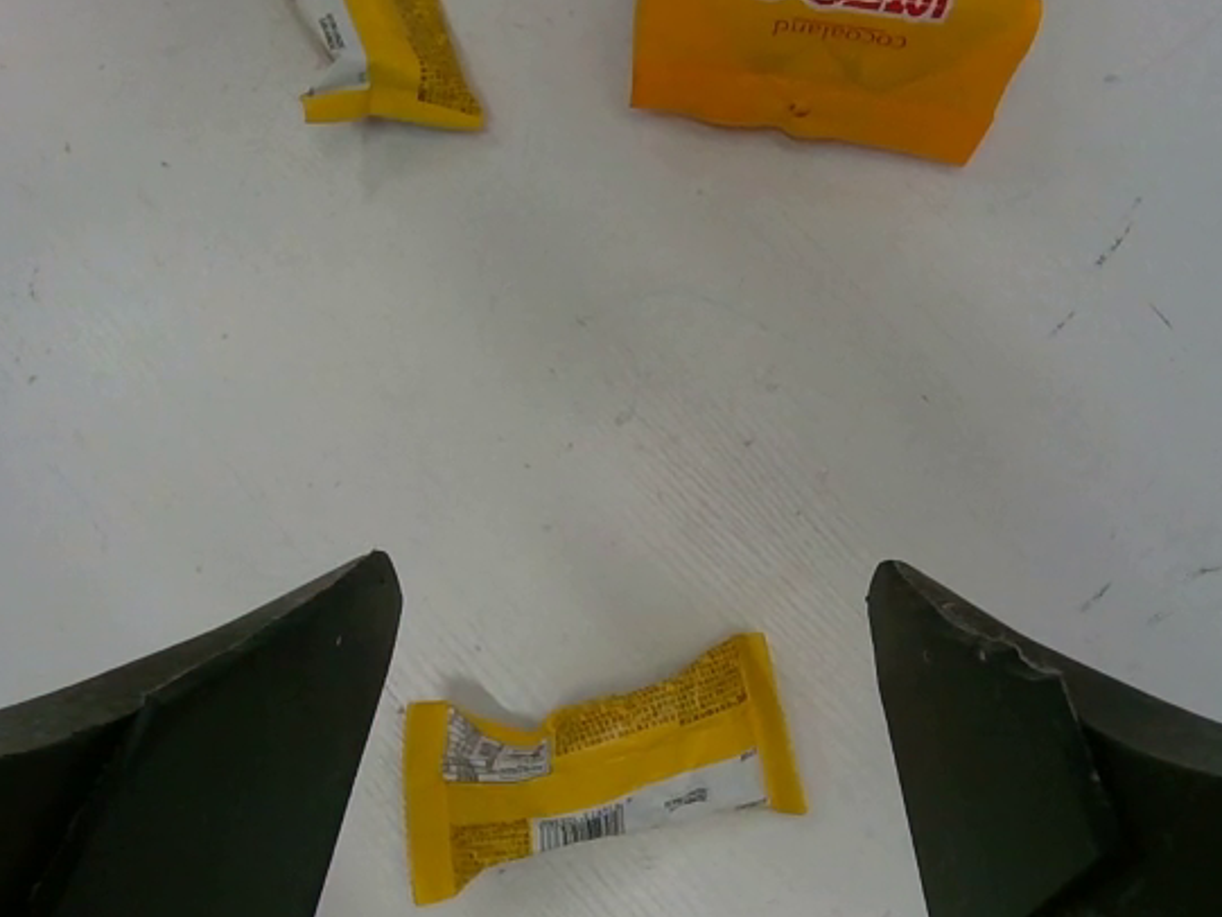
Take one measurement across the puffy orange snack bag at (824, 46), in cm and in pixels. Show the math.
True size ≈ 12.8 cm
Edges: (635, 46), (1028, 46)
Size in pixels = 1028 - 635 = 393 px
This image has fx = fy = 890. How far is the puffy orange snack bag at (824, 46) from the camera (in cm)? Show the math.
Depth = focal length × true size / size in pixels = 890 × 12.8 / 393 = 29.0 cm
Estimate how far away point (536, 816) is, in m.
0.28
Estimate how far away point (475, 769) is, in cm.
28.6
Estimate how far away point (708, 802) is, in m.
0.30
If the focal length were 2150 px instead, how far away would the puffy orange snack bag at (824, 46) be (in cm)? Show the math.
Depth = focal length × true size / size in pixels = 2150 × 12.8 / 393 = 70.0 cm
